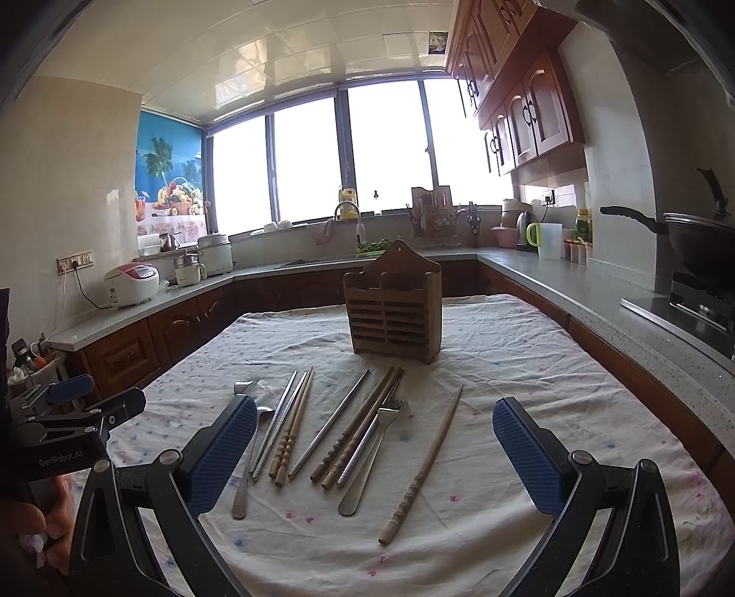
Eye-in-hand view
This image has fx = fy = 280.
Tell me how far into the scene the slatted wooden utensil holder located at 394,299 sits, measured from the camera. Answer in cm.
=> Around 42.2 centimetres
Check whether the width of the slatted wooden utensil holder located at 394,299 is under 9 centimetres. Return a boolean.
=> False
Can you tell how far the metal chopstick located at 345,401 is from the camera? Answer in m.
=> Around 0.346 metres
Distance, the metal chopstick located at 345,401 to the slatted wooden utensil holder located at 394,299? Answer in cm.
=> Around 16.6 centimetres
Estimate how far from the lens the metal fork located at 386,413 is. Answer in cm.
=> Around 31.5 centimetres
